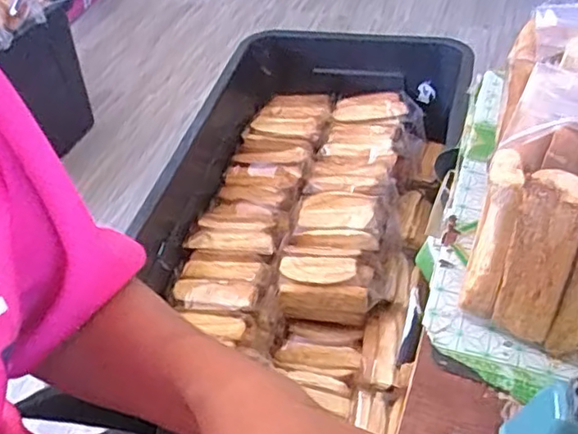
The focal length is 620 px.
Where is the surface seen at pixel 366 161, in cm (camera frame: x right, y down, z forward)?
(15.2, -11.0, 122.1)

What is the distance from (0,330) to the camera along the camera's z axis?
0.269m

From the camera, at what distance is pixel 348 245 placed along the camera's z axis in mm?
1068

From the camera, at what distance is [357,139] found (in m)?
1.269

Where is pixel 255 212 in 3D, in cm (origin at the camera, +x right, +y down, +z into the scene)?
(-6.0, -0.9, 114.7)

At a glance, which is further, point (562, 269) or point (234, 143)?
point (234, 143)

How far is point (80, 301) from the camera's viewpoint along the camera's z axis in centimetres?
28.9

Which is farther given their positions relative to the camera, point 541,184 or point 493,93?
point 493,93

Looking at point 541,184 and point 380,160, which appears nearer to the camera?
point 541,184

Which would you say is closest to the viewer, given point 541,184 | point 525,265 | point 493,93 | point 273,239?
point 541,184

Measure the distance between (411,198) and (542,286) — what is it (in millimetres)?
854

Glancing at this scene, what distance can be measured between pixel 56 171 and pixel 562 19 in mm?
369

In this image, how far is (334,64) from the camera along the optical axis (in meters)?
1.381

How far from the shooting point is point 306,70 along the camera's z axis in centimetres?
140.0

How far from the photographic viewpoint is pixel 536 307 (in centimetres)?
42.2

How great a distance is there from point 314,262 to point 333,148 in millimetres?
310

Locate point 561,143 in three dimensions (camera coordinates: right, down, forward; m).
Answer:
(0.177, -0.048, 0.393)

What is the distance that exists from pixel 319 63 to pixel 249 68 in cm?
15.4

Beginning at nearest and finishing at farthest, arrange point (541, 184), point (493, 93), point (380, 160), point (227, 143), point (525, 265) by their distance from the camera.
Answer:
point (541, 184) → point (525, 265) → point (493, 93) → point (380, 160) → point (227, 143)

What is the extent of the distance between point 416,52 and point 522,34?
858mm

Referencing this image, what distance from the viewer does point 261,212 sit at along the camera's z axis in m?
1.137

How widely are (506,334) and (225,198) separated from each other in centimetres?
80.4

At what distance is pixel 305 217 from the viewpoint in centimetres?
111.5
